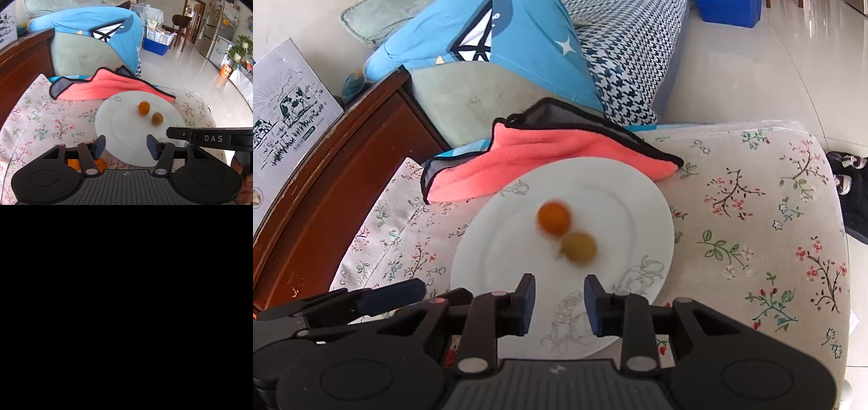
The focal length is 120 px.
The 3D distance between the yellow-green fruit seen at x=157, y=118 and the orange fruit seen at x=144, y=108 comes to 4.0 centimeters.
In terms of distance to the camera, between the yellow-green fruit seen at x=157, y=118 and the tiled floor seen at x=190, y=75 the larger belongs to the tiled floor.
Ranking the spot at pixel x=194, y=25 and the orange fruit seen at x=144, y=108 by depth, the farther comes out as the spot at pixel x=194, y=25.
